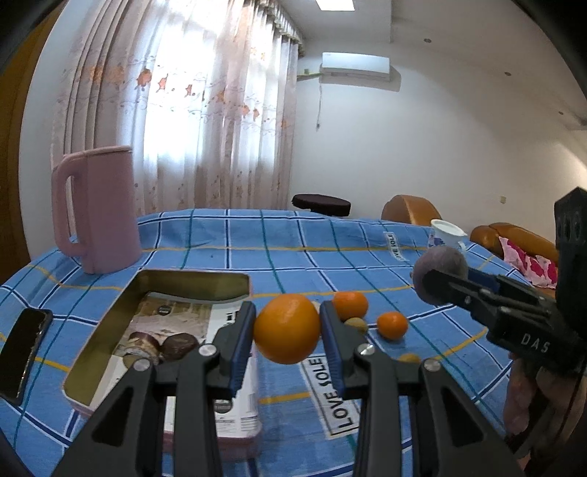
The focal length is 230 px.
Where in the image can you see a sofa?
[517, 239]

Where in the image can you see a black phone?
[22, 352]

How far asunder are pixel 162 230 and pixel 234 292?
27.1 centimetres

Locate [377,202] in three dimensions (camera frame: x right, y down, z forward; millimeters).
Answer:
(1050, -565, 2414)

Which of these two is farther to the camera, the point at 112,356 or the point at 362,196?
the point at 362,196

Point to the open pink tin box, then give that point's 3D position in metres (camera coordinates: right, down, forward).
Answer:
(191,281), at (-0.119, 0.037, 0.259)

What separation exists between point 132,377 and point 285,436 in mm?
130

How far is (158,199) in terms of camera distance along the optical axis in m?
1.08

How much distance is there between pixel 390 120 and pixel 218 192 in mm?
2076

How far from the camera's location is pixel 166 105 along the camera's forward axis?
88.1 cm

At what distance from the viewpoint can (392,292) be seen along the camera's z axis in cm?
33.7

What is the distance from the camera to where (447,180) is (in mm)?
2057

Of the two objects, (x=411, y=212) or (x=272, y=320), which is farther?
(x=411, y=212)

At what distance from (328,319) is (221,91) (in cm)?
152.9

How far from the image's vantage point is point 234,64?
44.50 inches

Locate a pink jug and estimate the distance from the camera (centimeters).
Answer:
[97, 209], 26.1 centimeters

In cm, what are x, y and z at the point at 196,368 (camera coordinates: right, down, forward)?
(-3.1, 4.1, 6.5)

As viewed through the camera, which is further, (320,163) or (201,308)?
(320,163)

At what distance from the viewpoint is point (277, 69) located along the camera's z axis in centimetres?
171.4

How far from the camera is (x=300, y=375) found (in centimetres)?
18.5

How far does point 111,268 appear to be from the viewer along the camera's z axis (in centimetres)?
29.8
